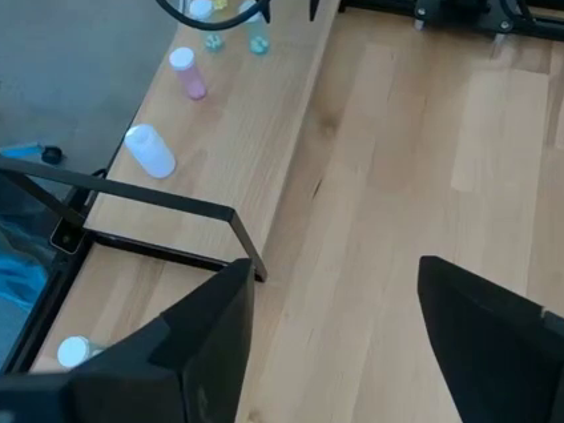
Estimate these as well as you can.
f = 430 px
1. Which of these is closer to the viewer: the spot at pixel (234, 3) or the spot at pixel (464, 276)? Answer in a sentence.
Of the spot at pixel (464, 276) and the spot at pixel (234, 3), the one nearer the lens is the spot at pixel (464, 276).
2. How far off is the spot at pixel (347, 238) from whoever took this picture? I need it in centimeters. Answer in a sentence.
The camera sees the spot at pixel (347, 238) at a depth of 47.5 cm.
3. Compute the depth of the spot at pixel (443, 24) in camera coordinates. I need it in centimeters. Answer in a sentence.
The picture puts the spot at pixel (443, 24) at a depth of 55.1 cm.
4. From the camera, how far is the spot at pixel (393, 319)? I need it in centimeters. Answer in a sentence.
The distance from the camera to the spot at pixel (393, 319) is 43.5 cm.
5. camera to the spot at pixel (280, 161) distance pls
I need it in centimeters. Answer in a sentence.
The spot at pixel (280, 161) is at a depth of 46.9 cm.
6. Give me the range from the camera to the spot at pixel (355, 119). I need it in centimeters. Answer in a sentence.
The range from the camera to the spot at pixel (355, 119) is 53.3 cm.
